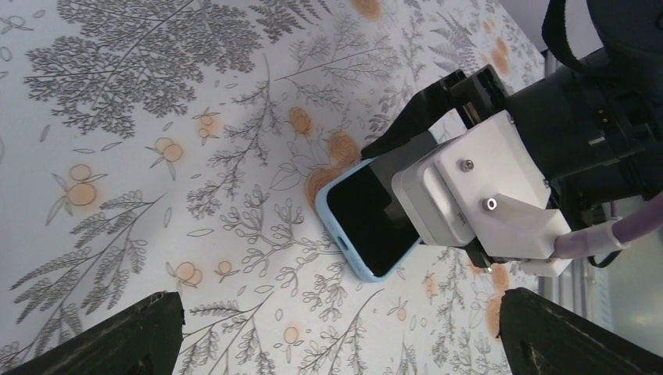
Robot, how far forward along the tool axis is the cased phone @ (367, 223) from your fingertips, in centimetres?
12.9 centimetres
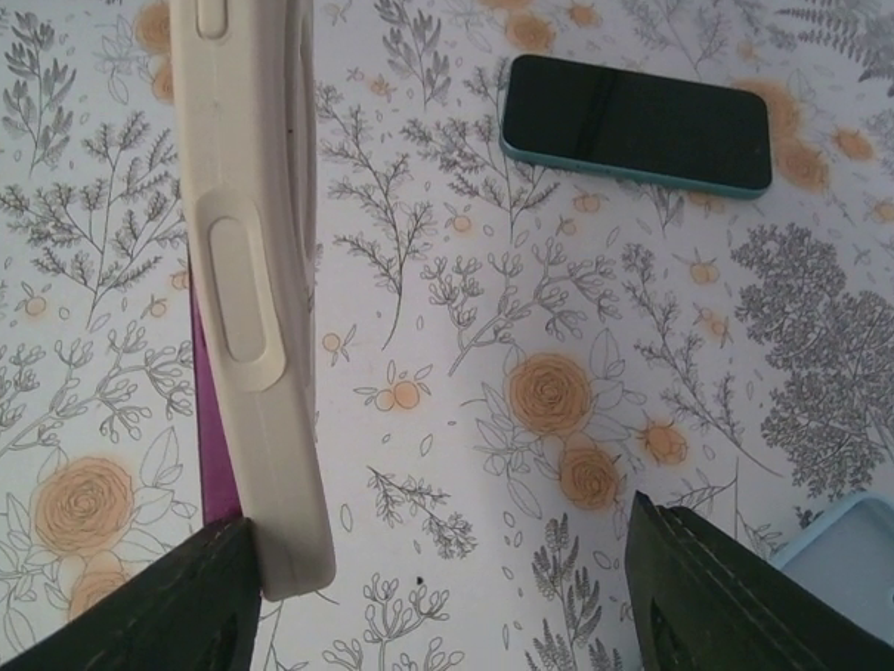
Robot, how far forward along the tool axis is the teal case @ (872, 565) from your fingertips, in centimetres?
13.4 centimetres
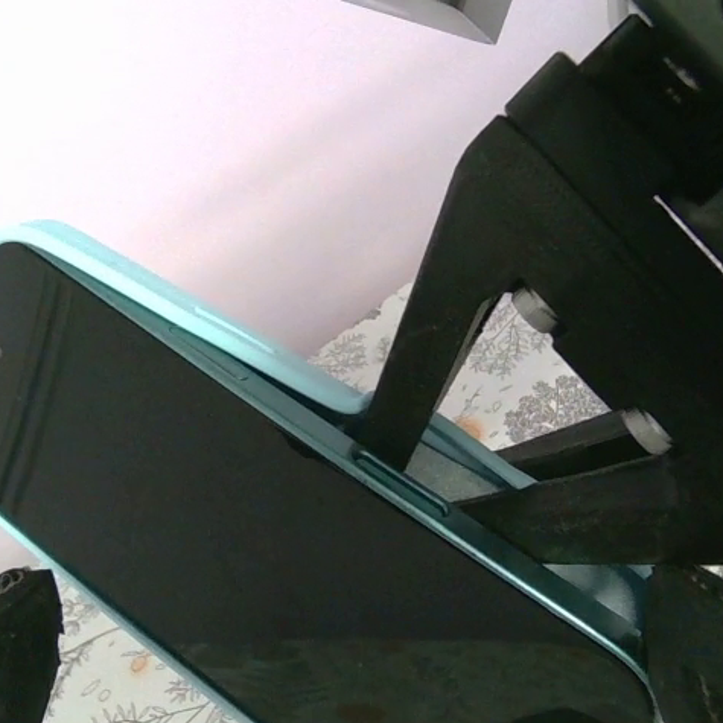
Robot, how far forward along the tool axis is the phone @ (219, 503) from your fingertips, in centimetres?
2.8 centimetres
